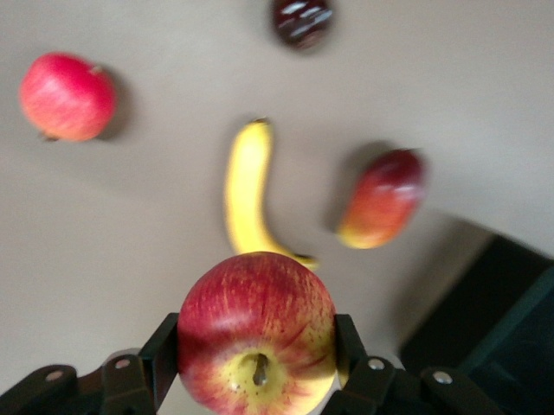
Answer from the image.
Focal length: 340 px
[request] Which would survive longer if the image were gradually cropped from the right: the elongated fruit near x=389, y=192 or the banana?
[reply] The banana.
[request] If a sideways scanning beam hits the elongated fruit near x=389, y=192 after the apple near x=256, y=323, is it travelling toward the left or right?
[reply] Right.
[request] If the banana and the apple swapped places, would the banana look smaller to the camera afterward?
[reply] No.
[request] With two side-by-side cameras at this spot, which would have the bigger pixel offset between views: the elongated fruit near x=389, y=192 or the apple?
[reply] The apple.
